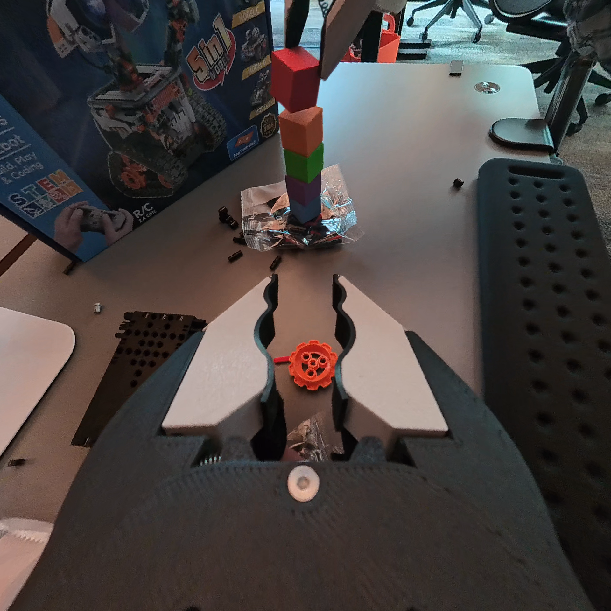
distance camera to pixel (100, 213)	27.0 centimetres
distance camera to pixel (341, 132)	36.8 centimetres
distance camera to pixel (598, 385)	17.2 centimetres
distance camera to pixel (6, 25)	16.2 centimetres
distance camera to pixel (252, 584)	3.8 centimetres
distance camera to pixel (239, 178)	34.0 centimetres
